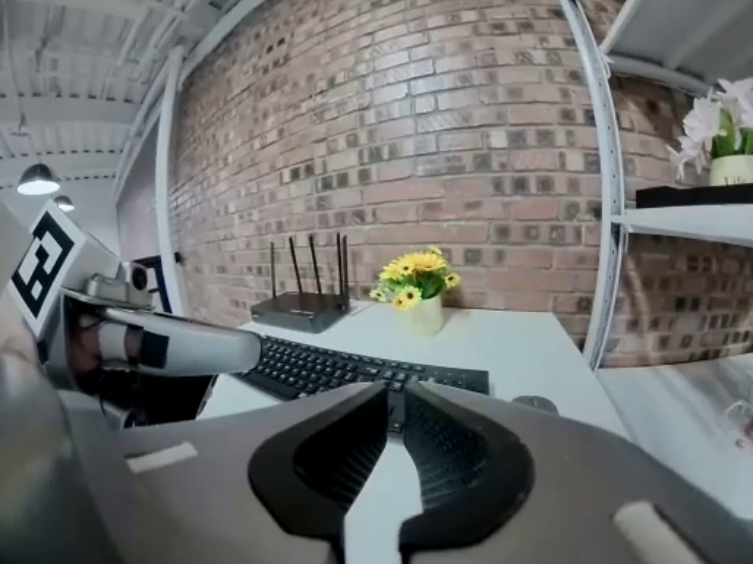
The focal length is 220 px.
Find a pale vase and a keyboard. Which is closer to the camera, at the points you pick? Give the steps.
Pale vase: at (424, 320), depth: about 45.8 cm
Keyboard: at (290, 369), depth: about 31.4 cm
Depths: 31.4 < 45.8
Closer to the camera: keyboard
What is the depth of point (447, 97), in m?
0.494
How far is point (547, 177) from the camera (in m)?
0.456
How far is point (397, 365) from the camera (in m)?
0.310
